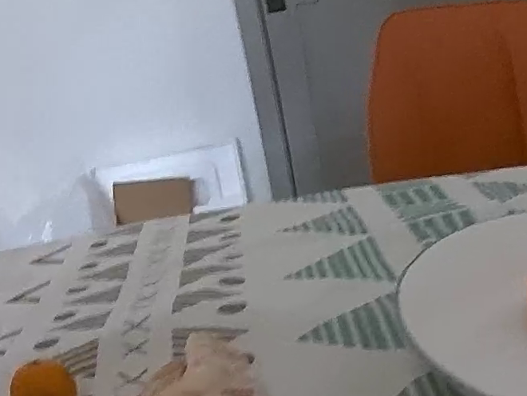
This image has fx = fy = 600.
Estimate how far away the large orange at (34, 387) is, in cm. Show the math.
True size ≈ 3.7 cm
Opposite edges: (10, 387), (77, 387)
Size in pixels = 77 - 10 = 67 px
Depth = focal length * true size / size in pixels = 600 * 3.7 / 67 = 33.1 cm
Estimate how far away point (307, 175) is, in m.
1.76
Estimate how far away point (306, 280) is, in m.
0.40
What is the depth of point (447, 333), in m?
0.28
